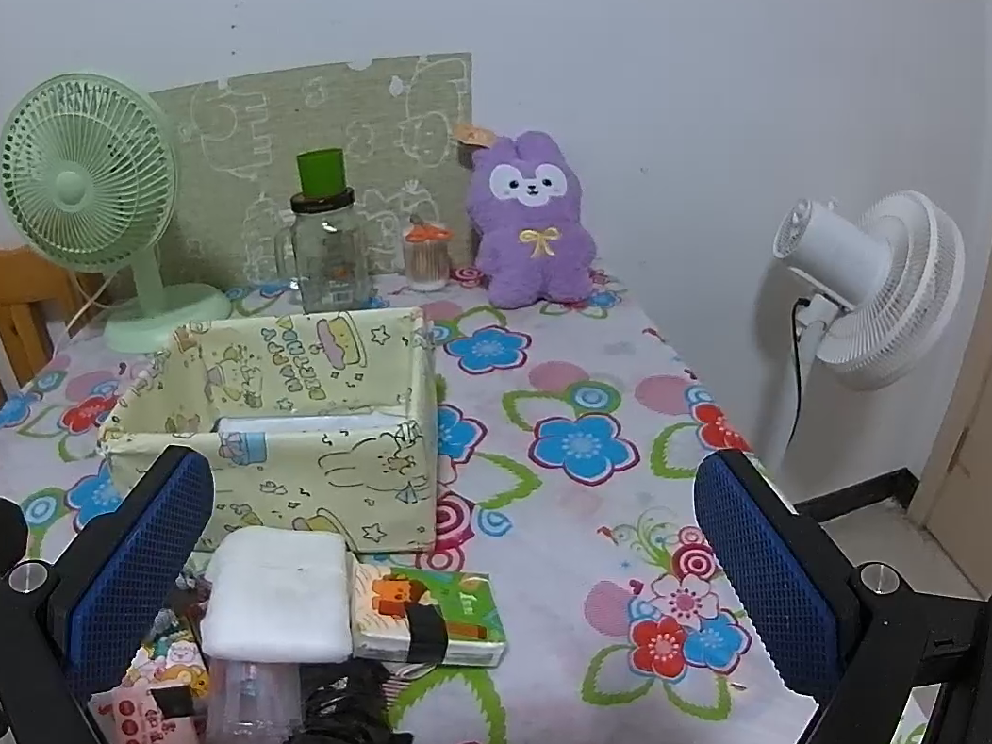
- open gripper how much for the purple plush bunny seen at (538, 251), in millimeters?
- Probably around 118 millimeters.
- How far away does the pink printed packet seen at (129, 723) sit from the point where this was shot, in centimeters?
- 17.9 centimeters.
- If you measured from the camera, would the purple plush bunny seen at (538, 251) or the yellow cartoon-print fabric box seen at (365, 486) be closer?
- The yellow cartoon-print fabric box is closer.
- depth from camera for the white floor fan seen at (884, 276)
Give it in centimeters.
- Its depth is about 61.0 centimeters.
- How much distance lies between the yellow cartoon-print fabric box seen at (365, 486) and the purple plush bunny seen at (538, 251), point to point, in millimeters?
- Close to 389 millimeters.
